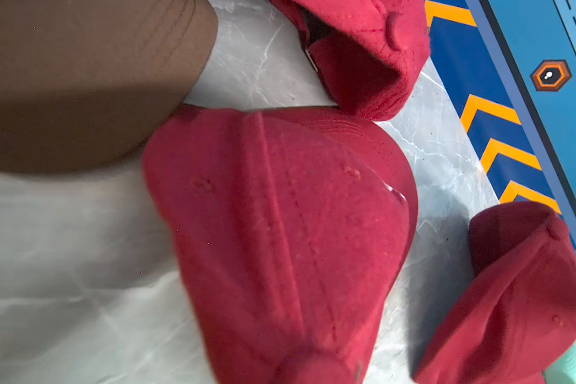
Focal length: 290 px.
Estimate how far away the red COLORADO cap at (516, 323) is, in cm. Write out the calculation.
Actual size ≈ 9.2 cm
Endpoints: (458, 302), (572, 343)
Apparent size = sqrt((572 - 458)^2 + (343 - 302)^2) = 121 px
Distance = focal length * actual size / apparent size = 290 * 9.2 / 121 = 22.0 cm
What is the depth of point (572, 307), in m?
0.222
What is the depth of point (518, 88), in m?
0.454
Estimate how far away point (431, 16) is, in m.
0.483
